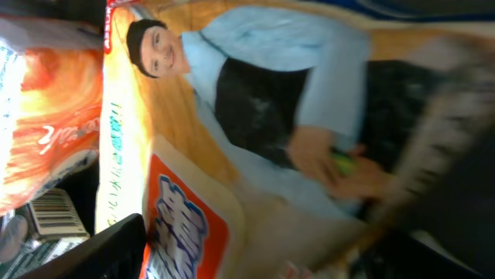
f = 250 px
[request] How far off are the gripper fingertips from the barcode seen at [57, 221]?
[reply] around 9.1 centimeters
